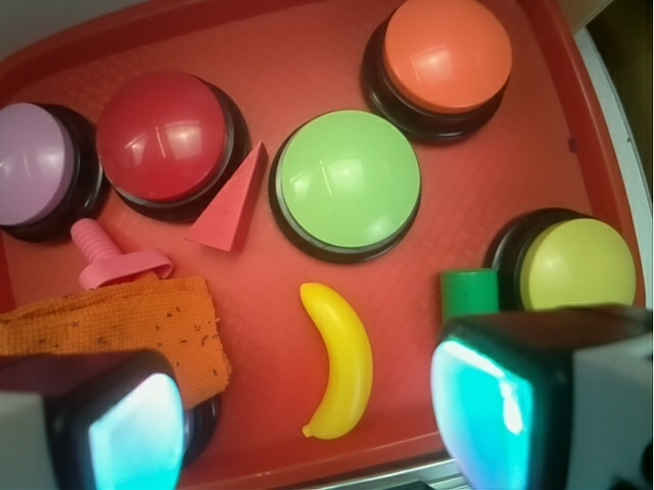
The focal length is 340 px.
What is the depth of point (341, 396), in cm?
19.0
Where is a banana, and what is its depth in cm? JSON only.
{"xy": [341, 358], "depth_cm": 19.1}
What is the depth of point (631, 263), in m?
0.173
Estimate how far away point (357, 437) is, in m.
0.197
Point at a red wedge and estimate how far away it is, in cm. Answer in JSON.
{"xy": [230, 201], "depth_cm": 17.8}
